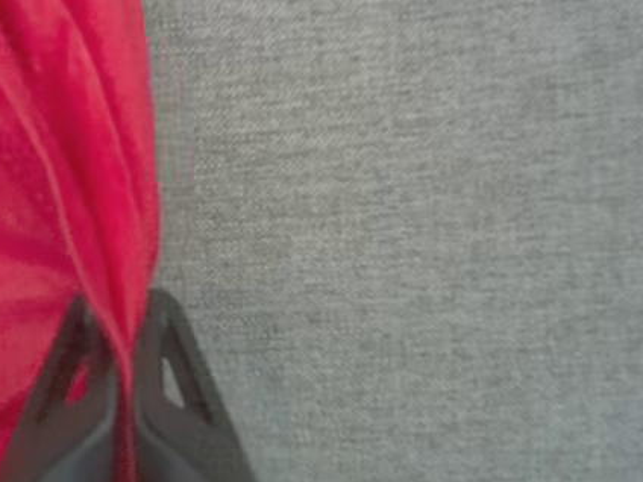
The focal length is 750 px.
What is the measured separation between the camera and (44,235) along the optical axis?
0.380ft

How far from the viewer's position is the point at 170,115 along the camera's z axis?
125mm

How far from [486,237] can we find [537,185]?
0.01 m

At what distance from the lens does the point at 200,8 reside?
0.12 m

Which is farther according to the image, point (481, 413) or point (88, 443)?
point (481, 413)

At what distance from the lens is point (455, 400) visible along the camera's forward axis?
13.9cm

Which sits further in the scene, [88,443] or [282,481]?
[282,481]

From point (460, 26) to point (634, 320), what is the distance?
5.7 cm

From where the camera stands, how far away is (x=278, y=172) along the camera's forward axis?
129mm

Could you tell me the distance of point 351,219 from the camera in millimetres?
132

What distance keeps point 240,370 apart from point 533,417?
50mm

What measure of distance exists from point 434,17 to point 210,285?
0.06 meters

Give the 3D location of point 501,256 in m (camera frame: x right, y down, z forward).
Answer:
(0.028, 0.003, 0.138)

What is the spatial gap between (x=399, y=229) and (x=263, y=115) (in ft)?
0.10

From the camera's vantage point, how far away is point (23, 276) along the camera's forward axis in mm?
116

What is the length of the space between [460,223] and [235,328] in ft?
0.13

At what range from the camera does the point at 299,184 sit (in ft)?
0.43

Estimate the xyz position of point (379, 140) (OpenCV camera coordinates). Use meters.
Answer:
(0.009, -0.017, 0.132)

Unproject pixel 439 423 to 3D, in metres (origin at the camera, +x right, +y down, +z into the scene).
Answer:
(0.019, 0.031, 0.139)

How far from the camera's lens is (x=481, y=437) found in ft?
0.46
